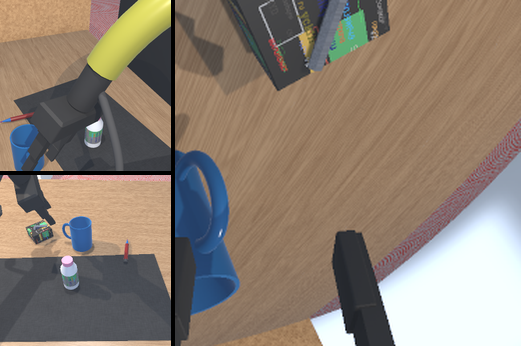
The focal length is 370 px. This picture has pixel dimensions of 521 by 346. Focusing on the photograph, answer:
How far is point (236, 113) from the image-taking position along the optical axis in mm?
244

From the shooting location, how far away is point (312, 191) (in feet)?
1.293

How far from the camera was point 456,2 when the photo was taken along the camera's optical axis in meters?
0.276

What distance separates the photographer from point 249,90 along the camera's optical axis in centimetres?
23.3

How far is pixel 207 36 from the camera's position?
184 millimetres

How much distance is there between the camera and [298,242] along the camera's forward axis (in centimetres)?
49.1

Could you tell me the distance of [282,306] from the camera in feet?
2.495

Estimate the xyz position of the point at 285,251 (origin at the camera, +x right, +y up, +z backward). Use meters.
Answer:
(-0.084, -0.111, -0.498)

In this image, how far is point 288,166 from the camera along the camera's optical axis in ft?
1.087

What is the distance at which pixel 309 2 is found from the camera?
157 mm
